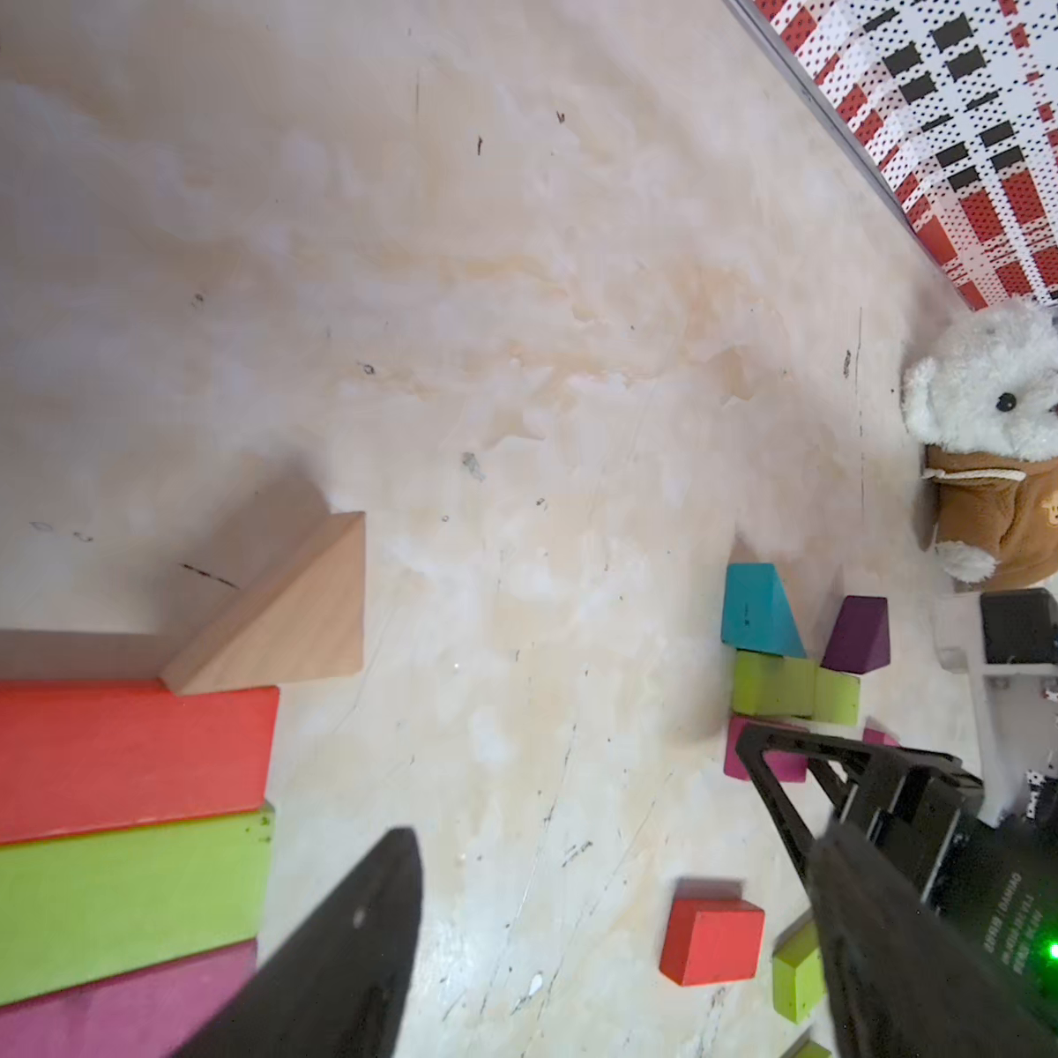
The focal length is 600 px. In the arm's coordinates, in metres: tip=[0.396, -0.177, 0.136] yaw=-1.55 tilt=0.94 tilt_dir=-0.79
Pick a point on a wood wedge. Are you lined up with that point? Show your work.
Wood wedge: pixel (284, 614)
Going straight down, the gripper lands at: (336, 738)
Offset right in the image: about -0.025 m
Offset up in the image: about 0.036 m
Image right, in the arm's axes = (cos(yaw), sin(yaw)) = (cos(-1.55), sin(-1.55)) = (0.021, -1.000)
Image up, in the arm's axes = (-sin(yaw), cos(yaw)) = (1.000, 0.021)
Move = offset right * image right + offset up * image up = -0.025 * (0.021, -1.000) + 0.036 * (1.000, 0.021) = (0.035, 0.026) m
Target = tip + move = (0.396, -0.177) + (0.035, 0.026) = (0.431, -0.151) m
Distance to move = sqrt(0.035^2 + 0.026^2) = 0.044 m
Lined up (within 0.02 m)? 0.044 >= 0.02, so no
